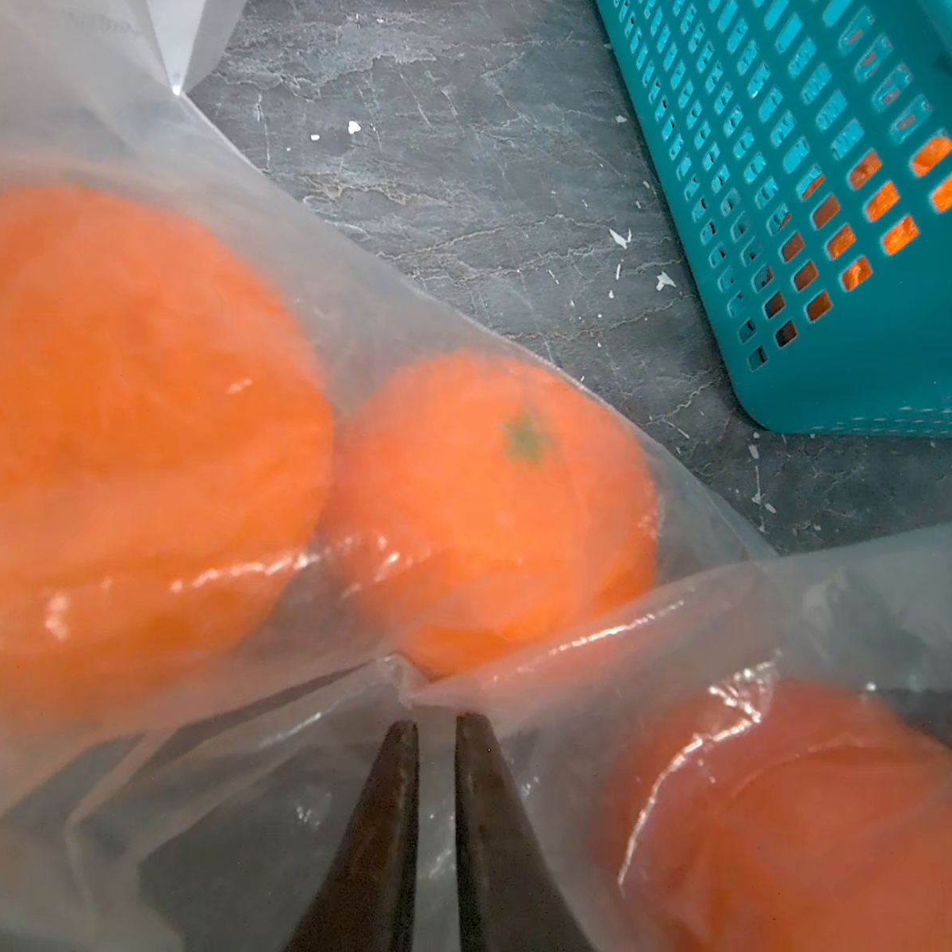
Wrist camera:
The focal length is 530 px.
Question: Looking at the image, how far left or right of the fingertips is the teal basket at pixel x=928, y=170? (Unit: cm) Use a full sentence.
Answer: Laterally, the teal basket at pixel x=928, y=170 lies away from the gripper tips by 11.6 cm to the right.

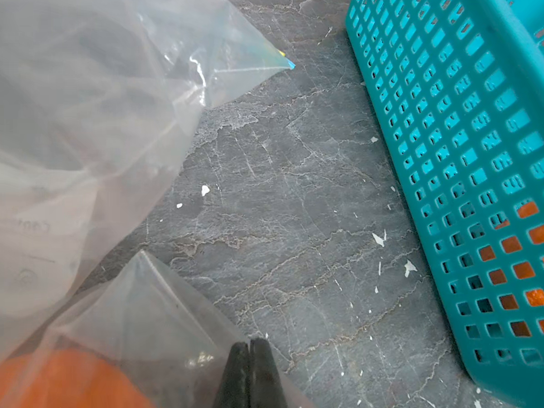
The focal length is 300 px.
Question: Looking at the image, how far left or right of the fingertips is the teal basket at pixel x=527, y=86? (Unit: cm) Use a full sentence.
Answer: Laterally, the teal basket at pixel x=527, y=86 lies away from the gripper tips by 10.9 cm to the right.

